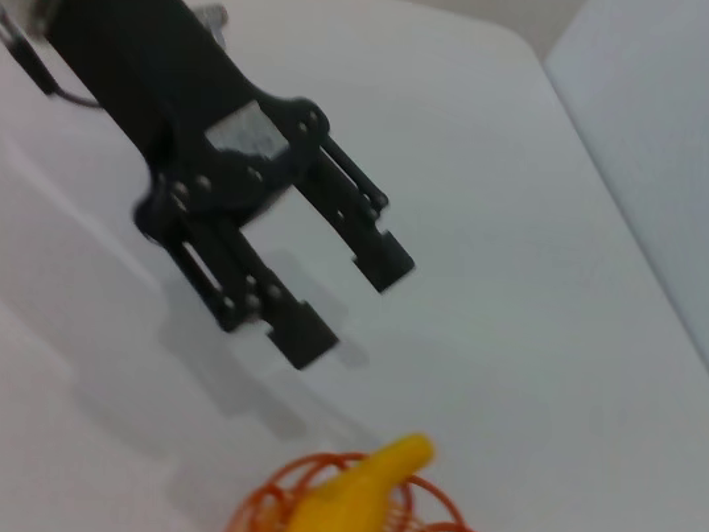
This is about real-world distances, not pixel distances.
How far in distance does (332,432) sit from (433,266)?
0.455 ft

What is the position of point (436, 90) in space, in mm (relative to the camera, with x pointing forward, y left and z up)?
(592, -60, 129)

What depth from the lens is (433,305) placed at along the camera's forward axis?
0.449 metres

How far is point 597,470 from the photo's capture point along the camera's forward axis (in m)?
0.418

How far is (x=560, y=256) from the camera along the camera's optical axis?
0.523 m

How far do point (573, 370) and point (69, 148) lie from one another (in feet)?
0.991

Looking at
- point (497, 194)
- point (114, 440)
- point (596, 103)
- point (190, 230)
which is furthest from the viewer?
point (596, 103)

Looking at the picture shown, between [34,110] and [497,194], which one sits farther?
[497,194]

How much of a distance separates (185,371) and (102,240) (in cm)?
8.1

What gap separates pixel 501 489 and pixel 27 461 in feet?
0.706

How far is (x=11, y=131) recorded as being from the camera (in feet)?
1.345

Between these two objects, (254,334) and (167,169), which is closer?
(167,169)

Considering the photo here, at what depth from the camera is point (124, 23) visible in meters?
0.262

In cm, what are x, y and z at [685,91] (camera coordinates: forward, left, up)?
(54.8, -22.2, 11.7)

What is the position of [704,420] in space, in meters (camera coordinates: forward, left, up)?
(0.475, -0.204, -0.090)

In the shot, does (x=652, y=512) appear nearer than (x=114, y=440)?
No

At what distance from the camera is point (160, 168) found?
26.0cm

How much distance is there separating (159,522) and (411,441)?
0.105 m

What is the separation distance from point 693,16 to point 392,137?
21.8 centimetres

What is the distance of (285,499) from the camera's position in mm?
305

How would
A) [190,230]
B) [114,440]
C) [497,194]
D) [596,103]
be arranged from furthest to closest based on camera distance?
[596,103]
[497,194]
[114,440]
[190,230]

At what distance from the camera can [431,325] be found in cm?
43.9

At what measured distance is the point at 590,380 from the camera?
1.507 feet
